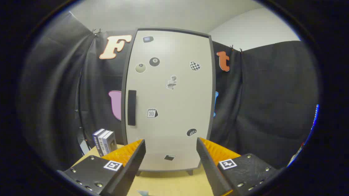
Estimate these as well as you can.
1. Is the point at (219, 103) nearer to the camera than the point at (200, 56), or the other way round?
point at (200, 56)
2. dist the point at (202, 74) to the point at (162, 89)? I need it in centimeters.
17.8
3. how far away is the point at (200, 56) from the point at (203, 51)
I need it in centimeters.
4.0
4. Tell me the distance between the camera and the point at (146, 123). I need it in centimeters.
37.4
5. How far from the camera would you say the point at (160, 115) is? I need it in centimeters.
38.2
6. How much distance separates the camera from the point at (162, 89)? I need it in centimeters.
37.8
7. Is the point at (203, 51) less than 85 cm out from the lens? Return a boolean.
true
8. How far into the scene is the point at (202, 74), counting from the camera? I need it in centimeters.
39.9
